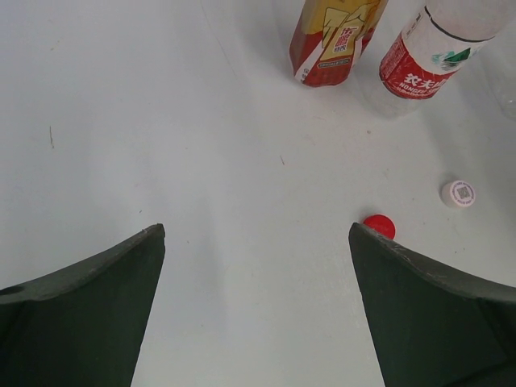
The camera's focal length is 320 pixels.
In this image, is the white cap at (457, 193) narrower than 2 cm? (Y/N)
N
In this picture, how far from the camera is the red cap at (380, 223) in centimeters? Number only.
31.1
